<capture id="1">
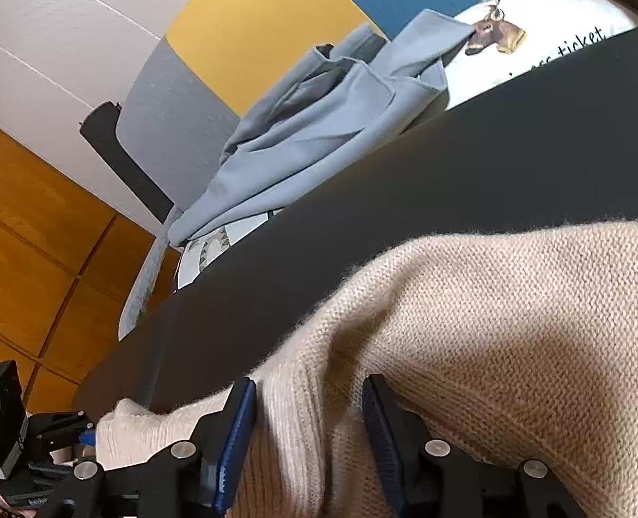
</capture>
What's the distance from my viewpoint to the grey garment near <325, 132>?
approximately 486 millimetres
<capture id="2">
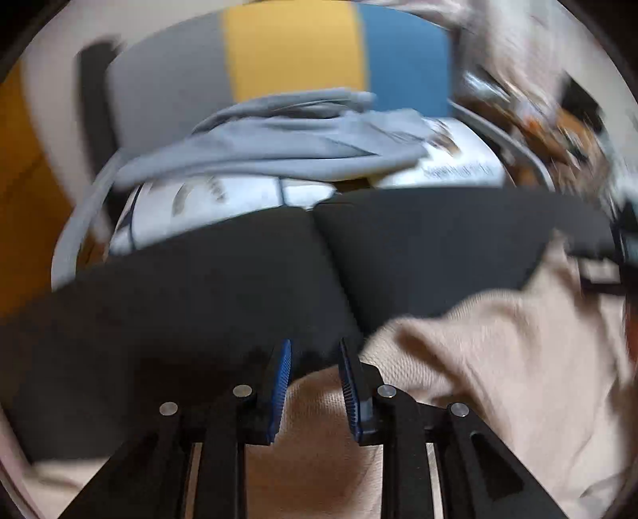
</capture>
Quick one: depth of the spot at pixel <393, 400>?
approximately 69 millimetres
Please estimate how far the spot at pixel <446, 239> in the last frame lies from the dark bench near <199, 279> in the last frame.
approximately 211 millimetres
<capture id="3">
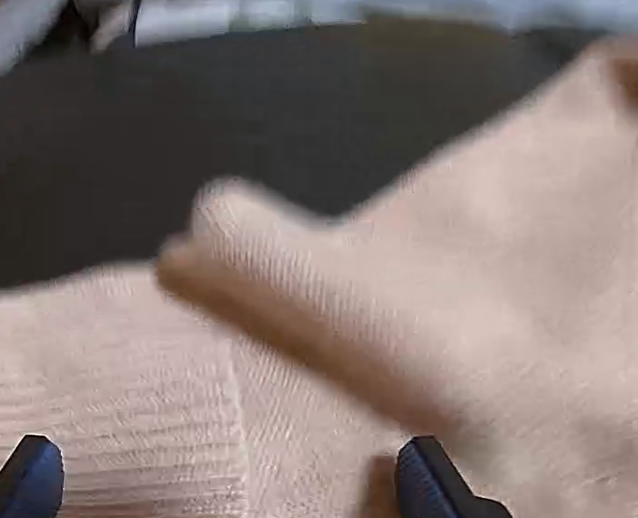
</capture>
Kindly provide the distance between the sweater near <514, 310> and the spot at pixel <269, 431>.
approximately 64 millimetres
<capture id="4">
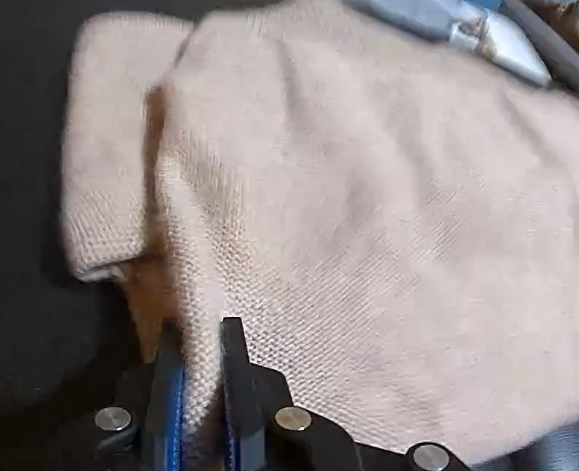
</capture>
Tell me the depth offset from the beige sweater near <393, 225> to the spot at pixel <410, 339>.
approximately -31 millimetres
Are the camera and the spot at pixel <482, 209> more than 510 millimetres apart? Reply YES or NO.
NO
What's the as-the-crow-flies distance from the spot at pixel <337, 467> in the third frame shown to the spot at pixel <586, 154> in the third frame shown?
approximately 134 millimetres
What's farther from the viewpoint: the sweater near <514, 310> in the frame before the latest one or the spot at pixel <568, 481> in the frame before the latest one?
the sweater near <514, 310> in the frame before the latest one
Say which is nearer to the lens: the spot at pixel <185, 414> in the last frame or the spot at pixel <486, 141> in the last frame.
the spot at pixel <185, 414> in the last frame
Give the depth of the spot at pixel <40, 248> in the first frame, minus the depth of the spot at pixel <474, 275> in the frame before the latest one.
818 millimetres
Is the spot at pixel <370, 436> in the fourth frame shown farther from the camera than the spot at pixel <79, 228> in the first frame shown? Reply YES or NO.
NO
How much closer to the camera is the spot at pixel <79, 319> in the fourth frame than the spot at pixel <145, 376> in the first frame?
196 millimetres
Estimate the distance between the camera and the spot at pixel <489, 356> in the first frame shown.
approximately 92 millimetres
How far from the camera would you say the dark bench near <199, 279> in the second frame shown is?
approximately 178 millimetres
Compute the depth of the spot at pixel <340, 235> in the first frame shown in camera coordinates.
approximately 195 millimetres
